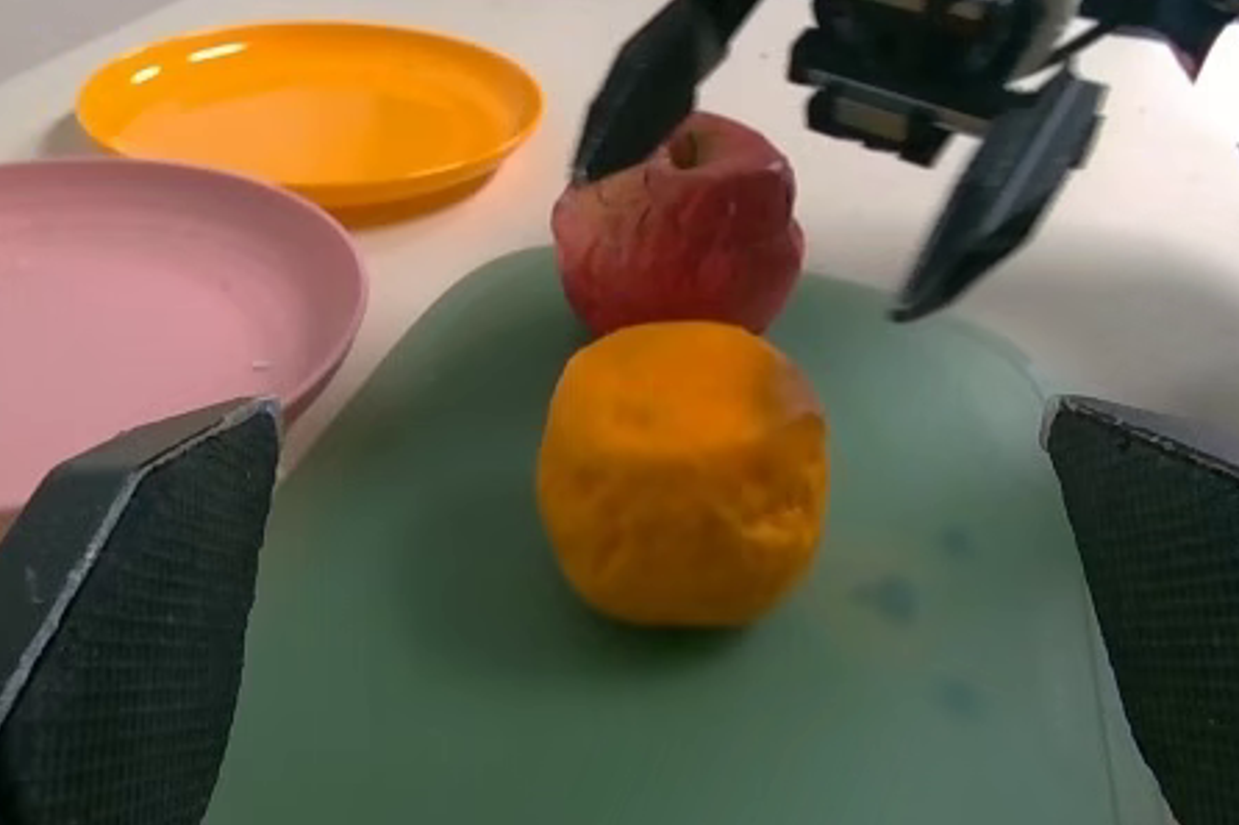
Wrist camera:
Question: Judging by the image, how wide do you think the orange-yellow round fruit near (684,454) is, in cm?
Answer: 6.2 cm or so.

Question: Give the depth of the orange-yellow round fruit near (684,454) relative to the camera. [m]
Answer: 0.221 m from the camera.

